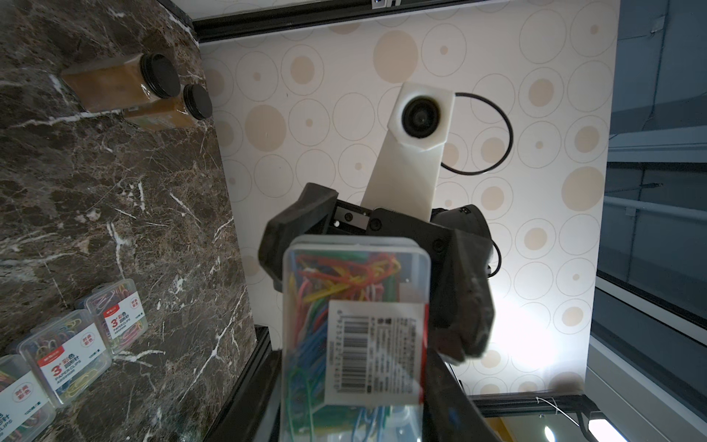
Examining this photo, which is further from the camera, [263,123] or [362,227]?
[263,123]

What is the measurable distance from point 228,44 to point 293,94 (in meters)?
0.183

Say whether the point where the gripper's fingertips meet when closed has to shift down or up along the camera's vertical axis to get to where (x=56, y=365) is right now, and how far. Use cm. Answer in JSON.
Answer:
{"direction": "down", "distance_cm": 7.3}

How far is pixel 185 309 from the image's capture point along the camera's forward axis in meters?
0.420

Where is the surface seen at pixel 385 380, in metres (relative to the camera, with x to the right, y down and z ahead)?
(0.011, 0.048, 0.080)

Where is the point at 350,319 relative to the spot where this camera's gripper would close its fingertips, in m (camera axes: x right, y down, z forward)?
(0.000, -0.020, -0.015)

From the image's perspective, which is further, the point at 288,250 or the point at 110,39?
the point at 110,39

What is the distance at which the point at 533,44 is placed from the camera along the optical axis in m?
0.568

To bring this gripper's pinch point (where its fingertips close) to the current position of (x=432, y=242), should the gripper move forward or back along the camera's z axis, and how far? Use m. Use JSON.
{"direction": "forward", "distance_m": 0.057}

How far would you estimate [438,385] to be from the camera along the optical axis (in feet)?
0.245

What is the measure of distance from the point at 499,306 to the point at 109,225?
850 millimetres

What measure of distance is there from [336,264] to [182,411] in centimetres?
49.0

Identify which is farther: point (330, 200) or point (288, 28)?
point (288, 28)

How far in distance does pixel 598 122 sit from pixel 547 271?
0.363 m

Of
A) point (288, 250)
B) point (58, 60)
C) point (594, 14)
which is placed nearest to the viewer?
point (288, 250)

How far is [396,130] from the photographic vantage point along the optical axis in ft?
0.518

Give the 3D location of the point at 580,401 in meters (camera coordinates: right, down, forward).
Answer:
(0.670, 0.491, 0.718)

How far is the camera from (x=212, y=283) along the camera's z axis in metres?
0.500

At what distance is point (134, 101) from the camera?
0.934ft

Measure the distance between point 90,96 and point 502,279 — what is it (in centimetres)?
86.5

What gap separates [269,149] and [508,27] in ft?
2.038

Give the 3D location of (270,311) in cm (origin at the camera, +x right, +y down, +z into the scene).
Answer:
(-23.5, 24.8, 72.7)

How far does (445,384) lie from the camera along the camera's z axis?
2.91 inches

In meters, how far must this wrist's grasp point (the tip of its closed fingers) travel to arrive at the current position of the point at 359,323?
0.024

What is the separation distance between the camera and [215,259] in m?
0.517

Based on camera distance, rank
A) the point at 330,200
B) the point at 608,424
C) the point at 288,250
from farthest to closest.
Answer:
the point at 608,424 → the point at 330,200 → the point at 288,250

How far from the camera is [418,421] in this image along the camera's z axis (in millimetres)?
79
